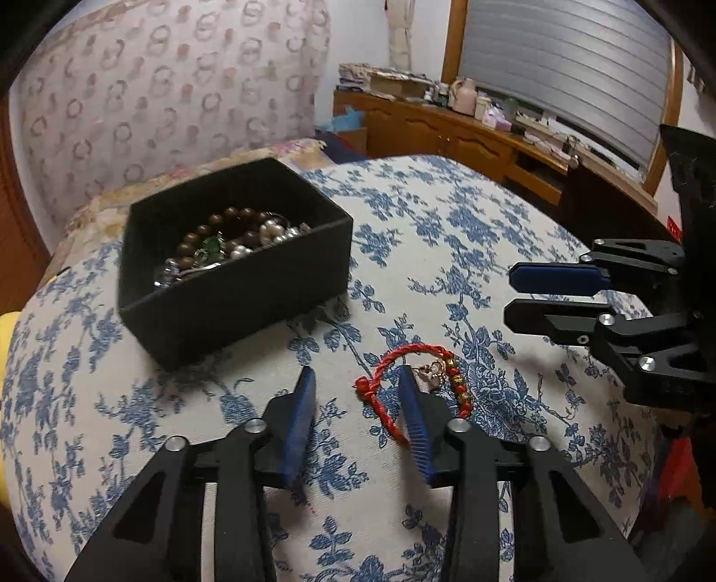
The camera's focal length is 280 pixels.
Q1. Between the spot at pixel (377, 298) and the spot at pixel (148, 185), what's closest to the camera?
A1. spot at pixel (377, 298)

Q2. Between the spot at pixel (429, 132) and the spot at pixel (139, 211), what's closest to the camera?
A2. spot at pixel (139, 211)

Q3. Between the spot at pixel (160, 138) and the spot at pixel (146, 334), what's closest to the camera?
A3. spot at pixel (146, 334)

Q4. What's the distance from my viewpoint to the spot at pixel (203, 404), in millimetres? No need to be exact. Number only.
A4. 122

